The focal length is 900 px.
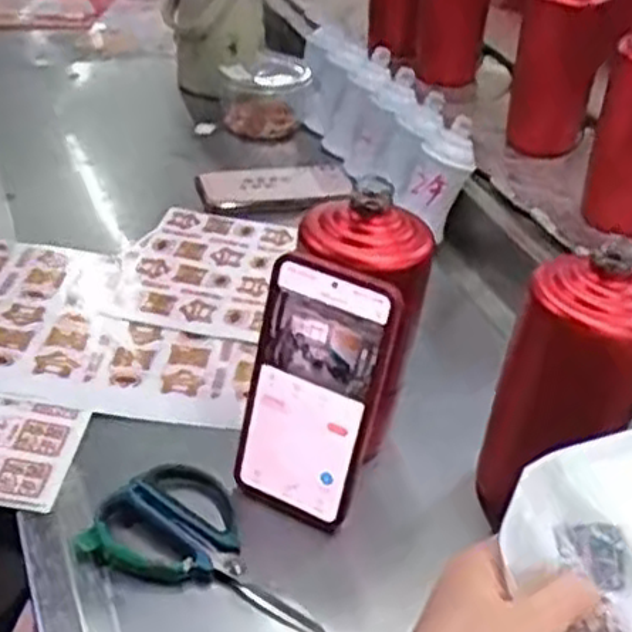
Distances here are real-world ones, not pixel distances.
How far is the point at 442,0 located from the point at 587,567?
91.1cm

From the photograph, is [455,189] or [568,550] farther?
[455,189]

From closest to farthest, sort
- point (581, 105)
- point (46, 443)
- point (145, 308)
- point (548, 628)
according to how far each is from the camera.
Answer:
point (548, 628)
point (46, 443)
point (145, 308)
point (581, 105)

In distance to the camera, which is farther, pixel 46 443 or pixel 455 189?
pixel 455 189

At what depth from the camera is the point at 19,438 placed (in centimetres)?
60.4

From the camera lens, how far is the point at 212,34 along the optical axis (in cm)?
116.6

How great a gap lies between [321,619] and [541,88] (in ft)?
2.297

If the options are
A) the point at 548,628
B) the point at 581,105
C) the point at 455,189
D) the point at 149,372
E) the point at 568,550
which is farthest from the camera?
the point at 581,105

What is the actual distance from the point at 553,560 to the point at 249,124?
0.833 meters

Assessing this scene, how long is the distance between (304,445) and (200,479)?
79 mm

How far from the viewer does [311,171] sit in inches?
41.07

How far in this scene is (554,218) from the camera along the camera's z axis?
895mm

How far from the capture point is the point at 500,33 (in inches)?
59.32

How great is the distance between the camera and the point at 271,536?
573 mm

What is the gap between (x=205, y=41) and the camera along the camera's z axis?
3.868ft

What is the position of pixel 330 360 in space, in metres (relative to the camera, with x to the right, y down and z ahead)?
(0.008, 0.027, 0.547)

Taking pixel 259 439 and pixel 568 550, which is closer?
pixel 568 550

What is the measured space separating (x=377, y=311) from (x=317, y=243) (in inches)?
2.53

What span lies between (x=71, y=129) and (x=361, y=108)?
1.661ft

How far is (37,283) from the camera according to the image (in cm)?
76.7

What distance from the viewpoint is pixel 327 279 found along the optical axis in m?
0.532

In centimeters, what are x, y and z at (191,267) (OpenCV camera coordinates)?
(-11.6, -4.4, 84.0)

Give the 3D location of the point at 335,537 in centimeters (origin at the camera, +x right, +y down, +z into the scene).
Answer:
(1.3, 14.2, 57.2)
